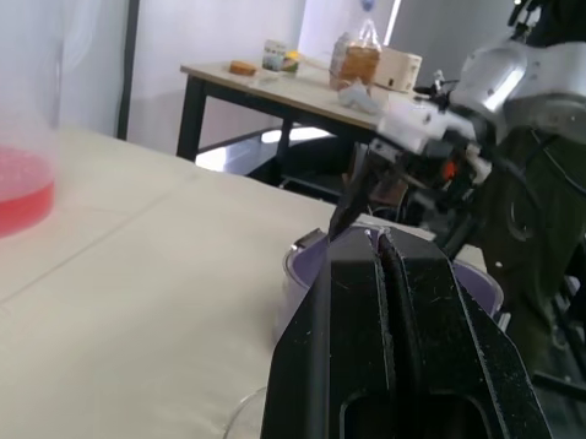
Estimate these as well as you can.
Pick the farther one: the point at [88, 355] or the point at [42, 205]. The point at [42, 205]
Pick the farther one: the point at [152, 193] or the point at [190, 124]. The point at [190, 124]
Pick the farther one: the point at [33, 213] or the point at [202, 309]. The point at [33, 213]
dist the point at [88, 355] to the point at [202, 309]? A rough figure will do. 93 millimeters
What is the distance between the camera and the point at [27, 263]? A rough figure will do. 414 millimeters
